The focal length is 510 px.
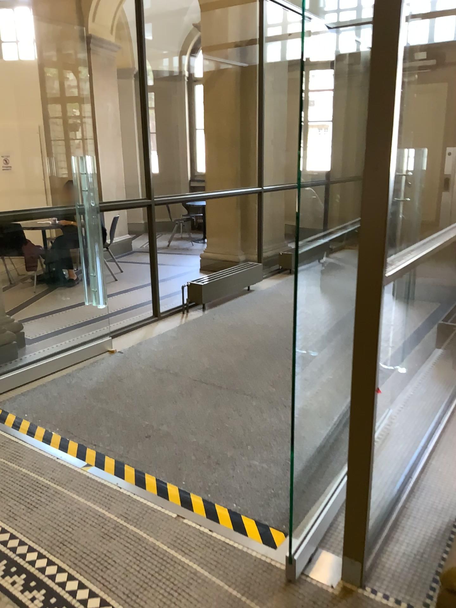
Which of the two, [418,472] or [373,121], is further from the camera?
[418,472]

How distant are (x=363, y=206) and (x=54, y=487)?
6.39ft

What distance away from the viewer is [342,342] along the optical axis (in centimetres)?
428

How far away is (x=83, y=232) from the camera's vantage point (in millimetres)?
3846

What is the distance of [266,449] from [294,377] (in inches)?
19.9

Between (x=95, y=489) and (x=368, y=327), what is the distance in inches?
62.1

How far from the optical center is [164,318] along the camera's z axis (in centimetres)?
494

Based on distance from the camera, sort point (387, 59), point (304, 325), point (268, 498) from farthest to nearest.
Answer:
point (304, 325), point (268, 498), point (387, 59)

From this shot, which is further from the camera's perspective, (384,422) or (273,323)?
(273,323)

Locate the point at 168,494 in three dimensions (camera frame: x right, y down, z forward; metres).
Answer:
(-0.28, 0.90, 2.37)

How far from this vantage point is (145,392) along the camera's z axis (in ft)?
11.2

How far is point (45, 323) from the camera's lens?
481 cm

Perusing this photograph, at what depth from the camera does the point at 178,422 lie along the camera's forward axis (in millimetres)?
3008

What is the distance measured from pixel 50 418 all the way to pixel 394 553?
2.07m

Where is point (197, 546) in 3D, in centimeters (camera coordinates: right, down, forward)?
(-13, 98, 204)

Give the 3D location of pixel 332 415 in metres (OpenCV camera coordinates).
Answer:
(0.63, 0.69, 3.08)

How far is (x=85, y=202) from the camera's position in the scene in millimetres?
3811

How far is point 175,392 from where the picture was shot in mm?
3402

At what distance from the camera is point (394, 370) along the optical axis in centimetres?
371

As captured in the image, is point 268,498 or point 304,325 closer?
point 268,498

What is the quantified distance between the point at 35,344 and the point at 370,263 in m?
3.45

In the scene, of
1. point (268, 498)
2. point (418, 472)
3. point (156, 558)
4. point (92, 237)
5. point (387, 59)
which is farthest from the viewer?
point (92, 237)

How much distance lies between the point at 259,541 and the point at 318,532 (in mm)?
246
